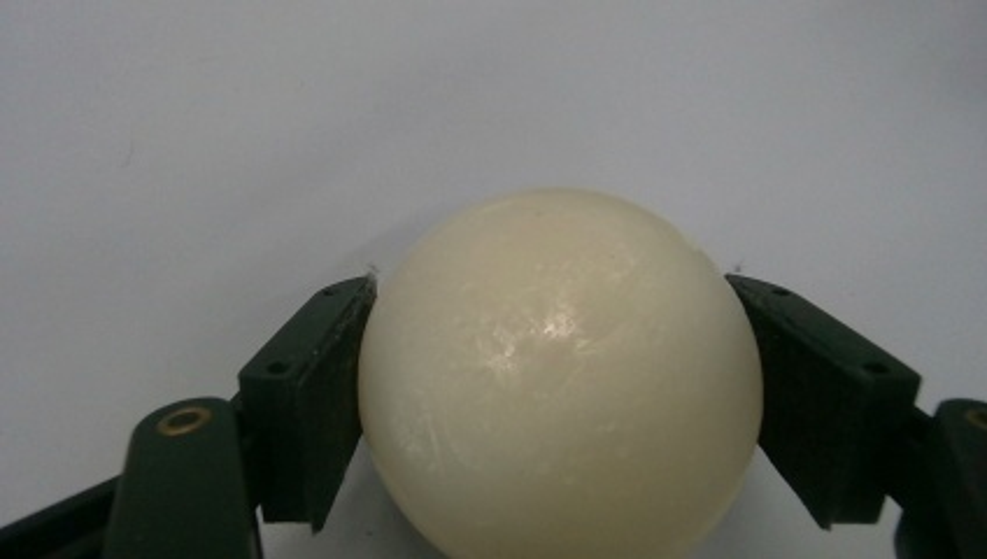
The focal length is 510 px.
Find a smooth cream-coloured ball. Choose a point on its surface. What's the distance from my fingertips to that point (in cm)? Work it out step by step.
Where the fingertips would meet: at (536, 313), depth ≈ 11.4 cm
Smooth cream-coloured ball: at (559, 366), depth ≈ 6.8 cm
Forward = object depth - fingertip depth = 6.8 - 11.4 = -4.6 cm
Right of the fingertips ≈ -0.1 cm
Down from the fingertips ≈ 0.4 cm
Straight-line distance = √(forward² + right² + down²) = √((-4.6)² + (-0.1)² + 0.4²) = 4.6 cm
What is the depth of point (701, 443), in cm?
6.9
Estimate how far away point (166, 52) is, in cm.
14.4
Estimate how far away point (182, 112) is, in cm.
13.6
